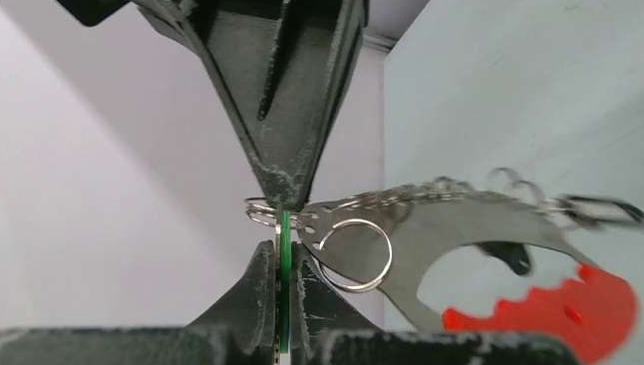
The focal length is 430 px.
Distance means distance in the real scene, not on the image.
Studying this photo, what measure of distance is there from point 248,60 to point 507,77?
1.596ft

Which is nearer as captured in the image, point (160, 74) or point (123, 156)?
point (123, 156)

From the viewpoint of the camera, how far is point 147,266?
630 mm

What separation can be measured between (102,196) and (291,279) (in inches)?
24.91

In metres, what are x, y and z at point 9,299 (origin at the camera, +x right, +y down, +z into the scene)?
(-0.427, 0.160, 0.546)

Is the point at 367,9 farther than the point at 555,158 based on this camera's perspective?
No

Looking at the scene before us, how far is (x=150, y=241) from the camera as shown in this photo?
0.645m

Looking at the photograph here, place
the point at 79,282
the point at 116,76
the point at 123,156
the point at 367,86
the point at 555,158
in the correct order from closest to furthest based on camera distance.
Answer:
the point at 555,158 < the point at 79,282 < the point at 123,156 < the point at 116,76 < the point at 367,86

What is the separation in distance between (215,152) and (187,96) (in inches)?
4.67

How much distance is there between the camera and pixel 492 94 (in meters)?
0.584

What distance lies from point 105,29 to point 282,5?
2.424 feet

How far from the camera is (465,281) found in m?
0.559

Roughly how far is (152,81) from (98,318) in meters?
0.410

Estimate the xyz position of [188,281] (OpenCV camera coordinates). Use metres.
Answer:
(-0.207, 0.154, 0.646)

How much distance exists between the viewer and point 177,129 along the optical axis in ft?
2.404

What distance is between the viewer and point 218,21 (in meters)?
0.165

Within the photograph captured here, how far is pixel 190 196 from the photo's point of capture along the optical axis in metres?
0.696

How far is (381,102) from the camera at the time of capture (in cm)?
91.8

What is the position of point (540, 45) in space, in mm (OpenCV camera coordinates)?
(253, -159, 520)

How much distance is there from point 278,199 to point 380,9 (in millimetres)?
849

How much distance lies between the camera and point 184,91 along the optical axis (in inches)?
30.09

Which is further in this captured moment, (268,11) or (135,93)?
(135,93)

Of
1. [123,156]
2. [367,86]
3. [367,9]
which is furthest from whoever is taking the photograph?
[367,86]
